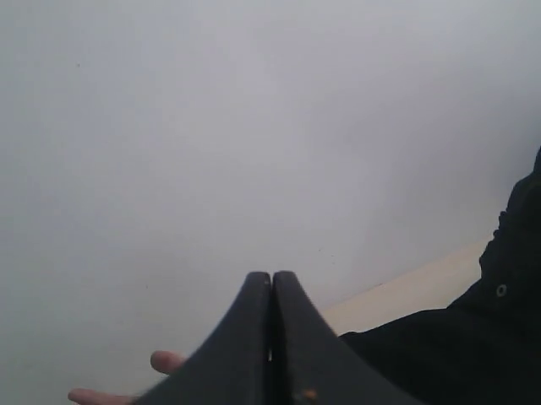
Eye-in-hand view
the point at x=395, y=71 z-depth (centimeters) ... 64.4
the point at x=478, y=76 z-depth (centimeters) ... 65.5
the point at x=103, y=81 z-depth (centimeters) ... 61.7
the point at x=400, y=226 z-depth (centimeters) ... 69.1
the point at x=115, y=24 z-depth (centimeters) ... 60.3
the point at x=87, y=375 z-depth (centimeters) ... 69.5
